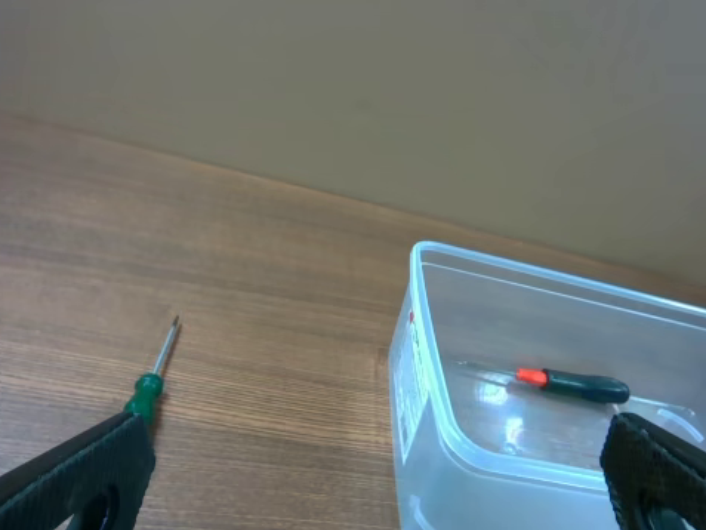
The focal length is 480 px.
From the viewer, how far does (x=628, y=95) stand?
0.55 metres

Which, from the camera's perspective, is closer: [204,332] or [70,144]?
[204,332]

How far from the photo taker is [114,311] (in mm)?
345

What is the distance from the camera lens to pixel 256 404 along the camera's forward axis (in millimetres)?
307

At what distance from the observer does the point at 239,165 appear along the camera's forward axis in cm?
60.3

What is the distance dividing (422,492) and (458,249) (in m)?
0.17

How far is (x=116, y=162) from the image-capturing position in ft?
1.77

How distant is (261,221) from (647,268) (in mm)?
554

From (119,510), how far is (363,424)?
0.24 meters

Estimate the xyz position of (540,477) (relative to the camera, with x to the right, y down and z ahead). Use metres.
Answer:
(0.078, 0.088, 0.194)

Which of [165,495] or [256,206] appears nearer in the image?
[165,495]

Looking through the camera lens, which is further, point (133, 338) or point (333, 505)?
point (133, 338)

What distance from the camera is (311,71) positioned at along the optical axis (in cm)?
54.5

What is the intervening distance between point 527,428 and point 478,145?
359 millimetres

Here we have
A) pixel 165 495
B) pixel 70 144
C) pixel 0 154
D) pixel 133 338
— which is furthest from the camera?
pixel 70 144

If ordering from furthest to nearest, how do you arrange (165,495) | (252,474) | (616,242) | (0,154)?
(616,242), (0,154), (252,474), (165,495)

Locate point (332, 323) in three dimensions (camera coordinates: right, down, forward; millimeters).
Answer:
(-16, 48, 394)

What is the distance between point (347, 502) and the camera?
0.869 feet

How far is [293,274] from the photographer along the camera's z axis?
0.44 m

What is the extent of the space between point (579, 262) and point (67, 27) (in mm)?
672

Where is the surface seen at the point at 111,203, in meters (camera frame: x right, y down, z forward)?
(-0.226, -0.058, 0.465)

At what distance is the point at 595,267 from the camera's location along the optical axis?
639 millimetres

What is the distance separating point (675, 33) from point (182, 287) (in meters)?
0.58
